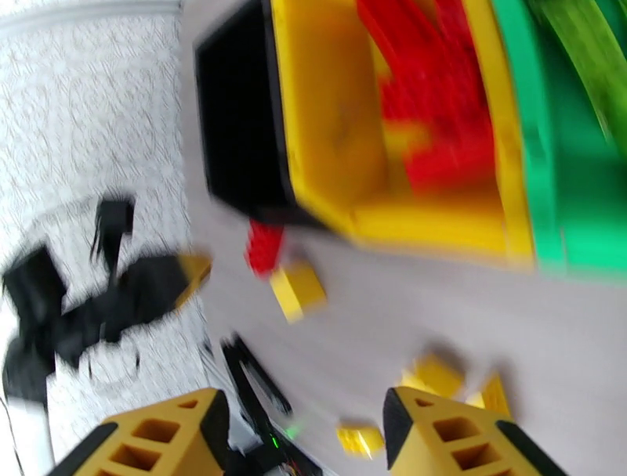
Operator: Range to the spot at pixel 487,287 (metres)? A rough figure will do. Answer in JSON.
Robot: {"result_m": 0.19}
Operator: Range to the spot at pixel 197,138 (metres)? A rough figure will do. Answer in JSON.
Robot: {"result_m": 0.45}
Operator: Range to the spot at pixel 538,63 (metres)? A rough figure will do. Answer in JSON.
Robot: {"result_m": 0.07}
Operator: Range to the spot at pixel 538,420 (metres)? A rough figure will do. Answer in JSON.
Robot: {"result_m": 0.16}
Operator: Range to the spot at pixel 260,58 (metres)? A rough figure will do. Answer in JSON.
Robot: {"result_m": 0.27}
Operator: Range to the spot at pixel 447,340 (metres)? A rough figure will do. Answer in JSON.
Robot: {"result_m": 0.22}
